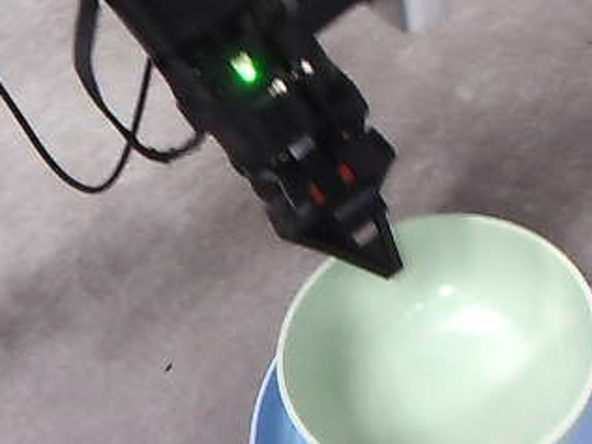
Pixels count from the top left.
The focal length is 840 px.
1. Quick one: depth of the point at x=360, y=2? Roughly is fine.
32 centimeters.
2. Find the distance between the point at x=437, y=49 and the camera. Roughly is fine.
61 centimeters.
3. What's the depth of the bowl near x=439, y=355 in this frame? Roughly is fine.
40 centimeters.
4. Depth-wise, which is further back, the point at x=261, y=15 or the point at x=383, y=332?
The point at x=383, y=332.
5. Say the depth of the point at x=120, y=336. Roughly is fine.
52 centimeters.
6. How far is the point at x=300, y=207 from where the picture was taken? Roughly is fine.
35 centimeters.
